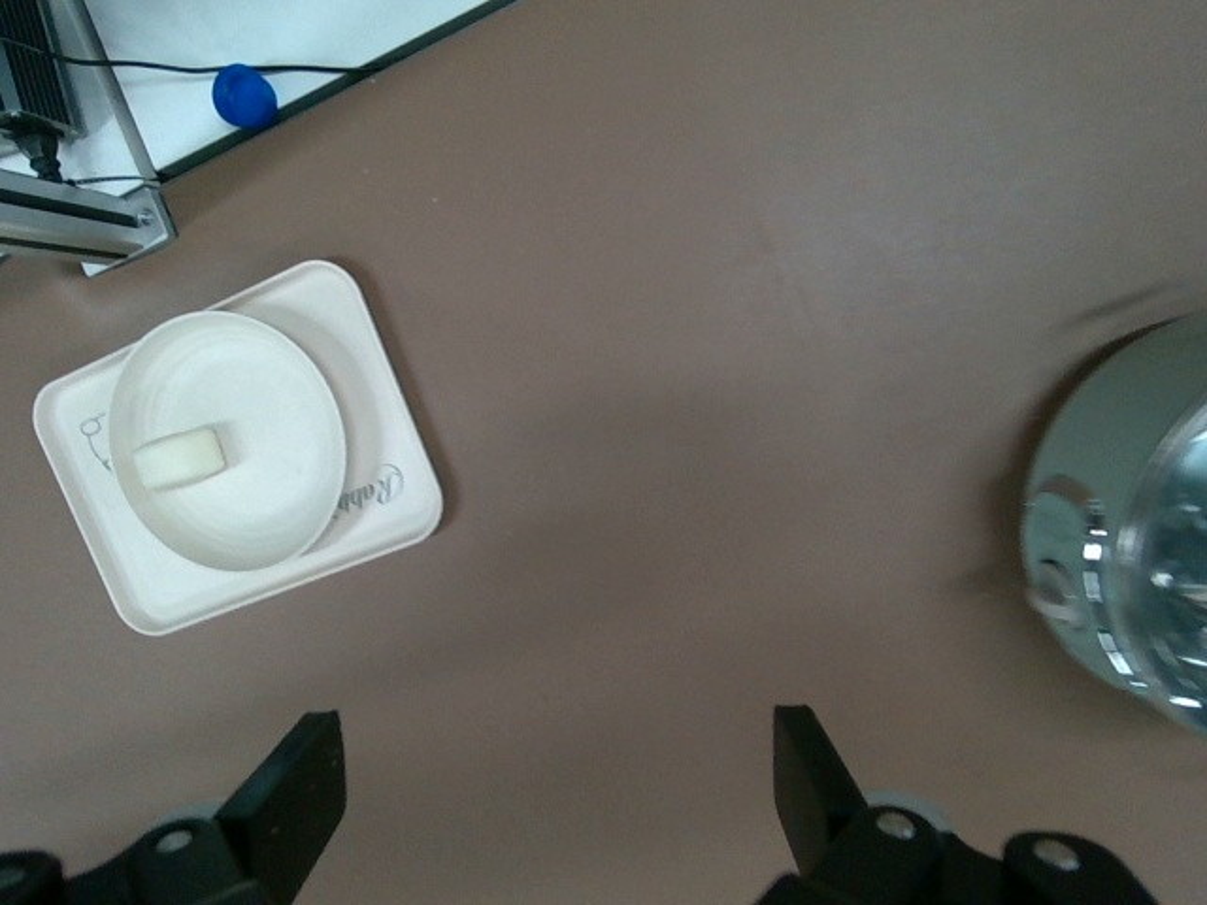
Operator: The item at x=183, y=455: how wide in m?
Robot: It's about 0.04 m across.
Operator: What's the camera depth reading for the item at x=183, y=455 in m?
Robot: It's roughly 0.57 m from the lens.
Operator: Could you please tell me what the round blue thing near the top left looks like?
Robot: A small blue ball or cap
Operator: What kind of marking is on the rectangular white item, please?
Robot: Dark cursive lettering and a small line drawing
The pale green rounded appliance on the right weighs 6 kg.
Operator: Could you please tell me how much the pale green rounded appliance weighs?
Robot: The pale green rounded appliance weighs 6 kg.
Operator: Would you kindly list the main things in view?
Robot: White tray, round plate, pale block, blue round object, metal frame, black cable, green rounded appliance, black gripper fingers
